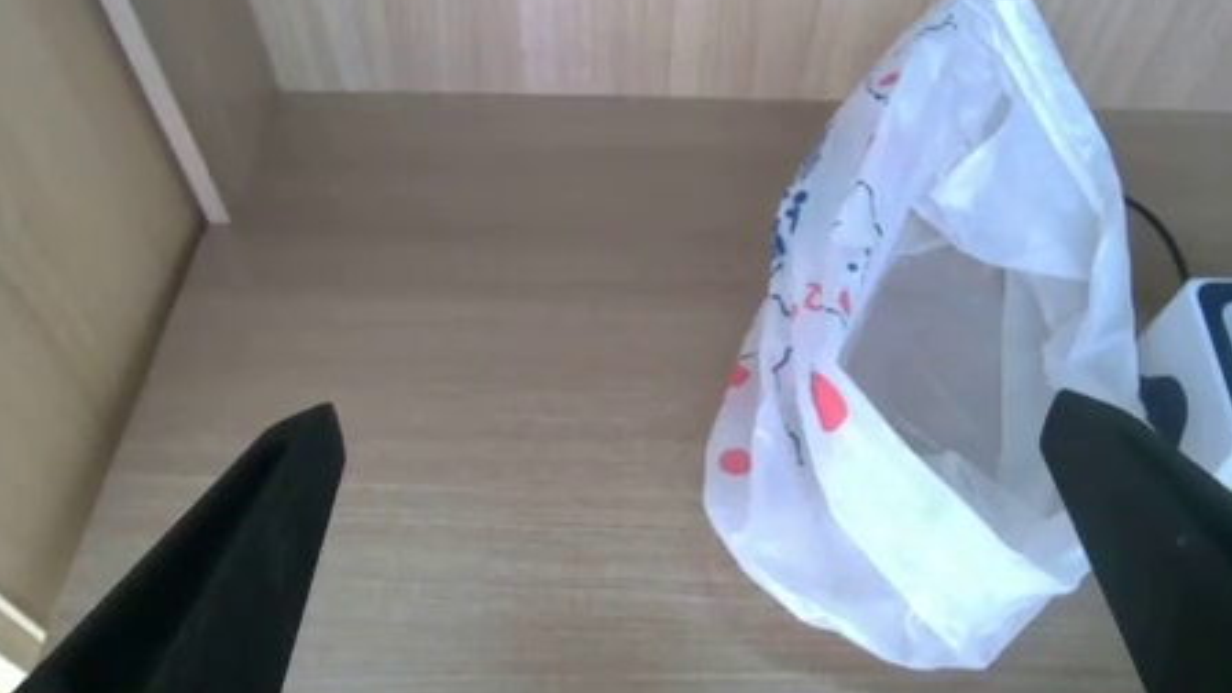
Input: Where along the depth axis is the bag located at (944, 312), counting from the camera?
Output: Close to 53.4 centimetres.
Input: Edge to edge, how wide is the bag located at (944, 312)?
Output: I'd put it at 20.1 centimetres.
